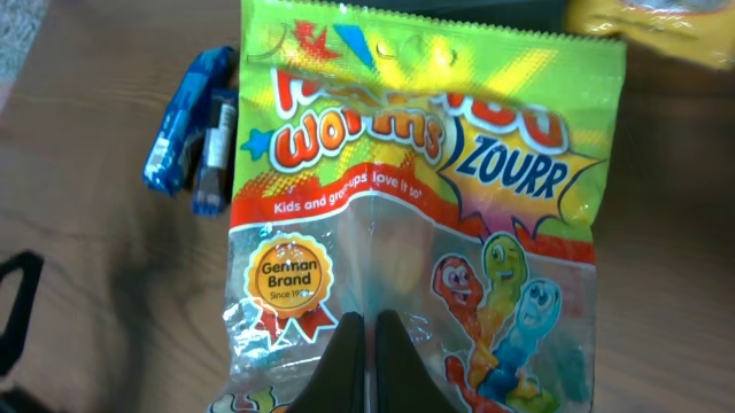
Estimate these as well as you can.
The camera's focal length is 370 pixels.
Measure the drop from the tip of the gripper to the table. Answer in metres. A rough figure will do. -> The drop is 0.19 m.
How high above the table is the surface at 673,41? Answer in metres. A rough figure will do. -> It's 0.02 m up.
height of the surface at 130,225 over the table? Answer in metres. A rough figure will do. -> Its height is 0.00 m.
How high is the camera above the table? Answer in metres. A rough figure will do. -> It's 0.29 m up.
